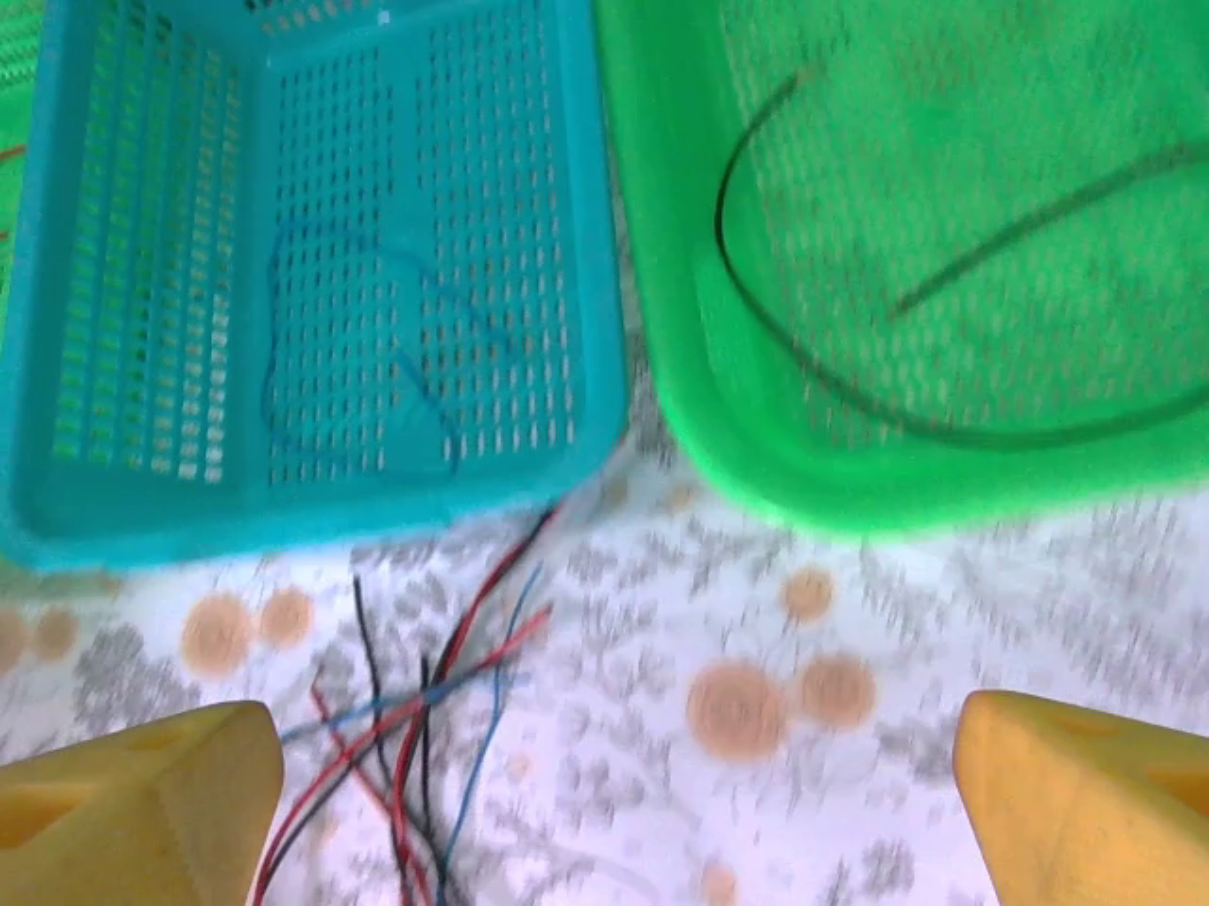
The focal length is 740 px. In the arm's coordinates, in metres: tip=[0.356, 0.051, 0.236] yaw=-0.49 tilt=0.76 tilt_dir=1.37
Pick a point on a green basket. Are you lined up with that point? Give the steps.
Green basket: at (947, 325)
Where the gripper would land if lowered vertically: (758, 683)
Error right in the image ≈ 0.089 m
Error up in the image ≈ 0.141 m
Image right, in the arm's axes = (cos(yaw), sin(yaw)) = (cos(-0.49), sin(-0.49)) = (0.882, -0.471)
Image up, in the arm's axes = (-sin(yaw), cos(yaw)) = (0.471, 0.882)
Move = error right · image right + error up · image up = 0.089 · (0.882, -0.471) + 0.141 · (0.471, 0.882) = (0.145, 0.082) m
Goal = tip + move = (0.356, 0.051) + (0.145, 0.082) = (0.501, 0.133) m
Length of the move = √(0.145² + 0.082²) = 0.167 m
Lined up (within 0.02 m)? 0.167 ≥ 0.02, so no
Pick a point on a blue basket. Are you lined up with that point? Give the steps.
Blue basket: at (316, 312)
Where the gripper would land if lowered vertically: (758, 683)
Error right in the image ≈ -0.219 m
Error up in the image ≈ 0.192 m
Image right, in the arm's axes = (cos(yaw), sin(yaw)) = (cos(-0.49), sin(-0.49)) = (0.882, -0.471)
Image up, in the arm's axes = (-sin(yaw), cos(yaw)) = (0.471, 0.882)
Move = error right · image right + error up · image up = -0.219 · (0.882, -0.471) + 0.192 · (0.471, 0.882) = (-0.103, 0.272) m
Goal = tip + move = (0.356, 0.051) + (-0.103, 0.272) = (0.253, 0.323) m
Length of the move = √((-0.103)² + 0.272²) = 0.291 m
Lined up (within 0.02 m)? 0.291 ≥ 0.02, so no
